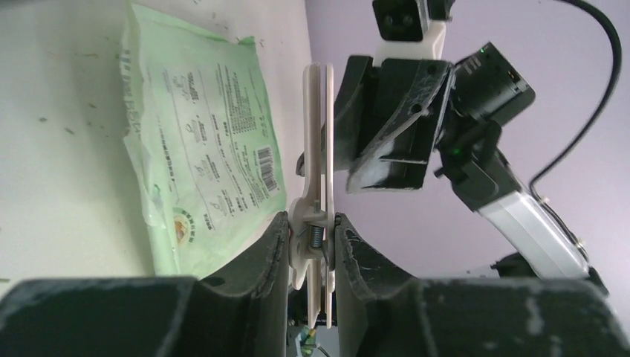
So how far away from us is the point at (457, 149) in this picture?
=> About 0.336 m.
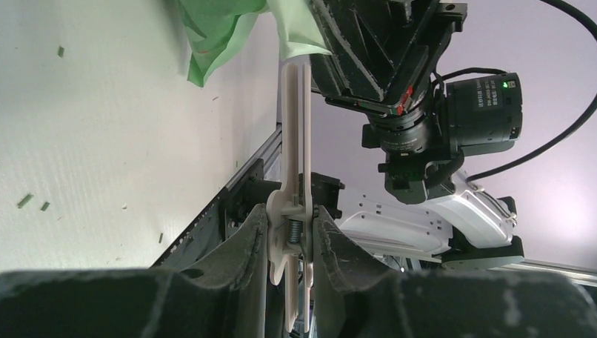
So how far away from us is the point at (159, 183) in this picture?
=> About 0.277 m.
